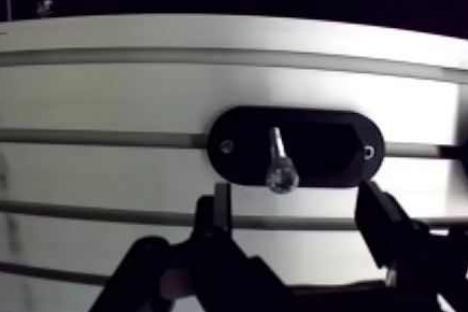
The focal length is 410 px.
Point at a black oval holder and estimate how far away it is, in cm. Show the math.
Position in the image: (334, 150)
Edge pixels: (205, 147), (385, 154)
Size in pixels = √((385 − 205)² + (154 − 147)²) = 180 px
Physical size ≈ 10.5 cm
Depth = focal length × physical size / size in pixels = 410 × 10.5 / 180 = 23.9 cm
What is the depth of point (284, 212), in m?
0.251
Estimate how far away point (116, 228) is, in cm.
25.7
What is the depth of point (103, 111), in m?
0.239
